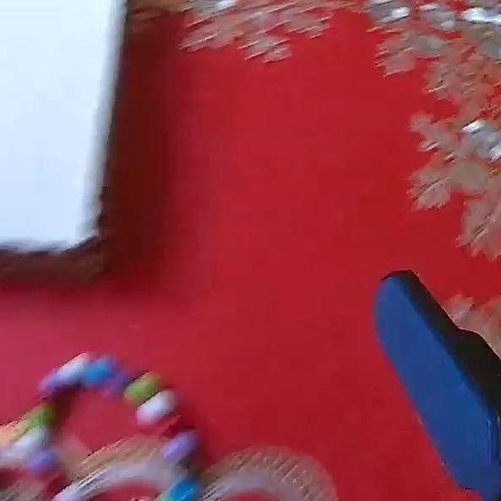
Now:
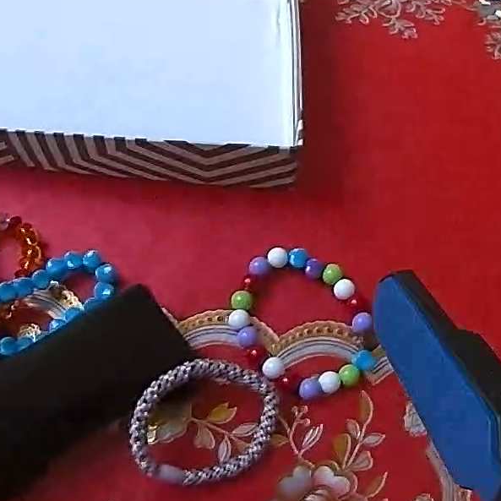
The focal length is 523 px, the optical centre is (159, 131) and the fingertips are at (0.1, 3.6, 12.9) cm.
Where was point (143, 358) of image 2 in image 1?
out of view
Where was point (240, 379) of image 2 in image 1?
out of view
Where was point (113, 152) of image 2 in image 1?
out of view
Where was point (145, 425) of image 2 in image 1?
out of view
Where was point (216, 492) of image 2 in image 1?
out of view
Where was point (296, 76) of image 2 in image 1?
[100, 143]
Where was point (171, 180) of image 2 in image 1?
out of view
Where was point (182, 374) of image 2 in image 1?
out of view
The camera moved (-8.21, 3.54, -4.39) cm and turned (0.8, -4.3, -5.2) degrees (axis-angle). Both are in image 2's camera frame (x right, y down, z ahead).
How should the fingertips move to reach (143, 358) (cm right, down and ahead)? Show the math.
Match in image 1: out of view, so can't triangulate
Depth by eye ≈ 19.5 cm
Right of the camera ≈ -0.7 cm
Down from the camera ≈ 9.1 cm
From the fingertips = (right, down, depth) − fingertips = (-0.7, 9.1, 19.5) − (0.1, 3.6, 12.9) = (-0.8, 5.5, 6.6) cm
Between the fingers? no
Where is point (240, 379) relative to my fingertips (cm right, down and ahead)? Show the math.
Match in image 1: out of view, so can't triangulate
Depth by eye ≈ 19.2 cm
Right of the camera ≈ 3.2 cm
Down from the camera ≈ 10.0 cm
From the fingertips = (right, down, depth) − fingertips = (3.2, 10.0, 19.2) − (0.1, 3.6, 12.9) = (3.1, 6.4, 6.3) cm
Between the fingers? no
